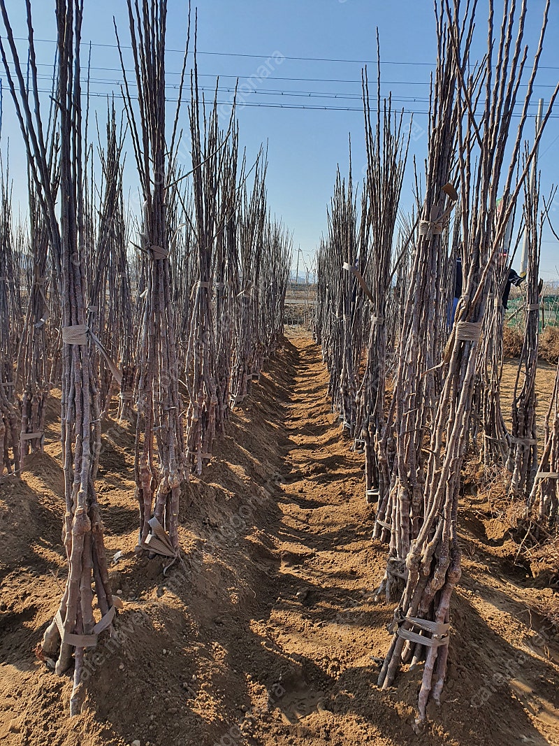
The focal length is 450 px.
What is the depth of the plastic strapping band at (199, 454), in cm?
380.7
